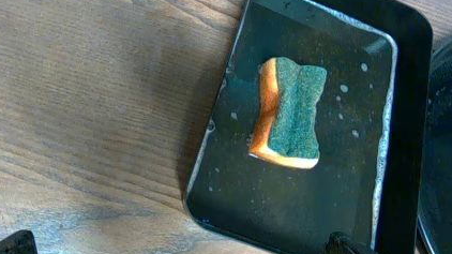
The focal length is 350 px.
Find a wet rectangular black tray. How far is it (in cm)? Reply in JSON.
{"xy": [319, 20], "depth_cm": 35.9}
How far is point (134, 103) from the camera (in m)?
0.30
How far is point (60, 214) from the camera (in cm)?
26.2
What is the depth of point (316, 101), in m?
0.30
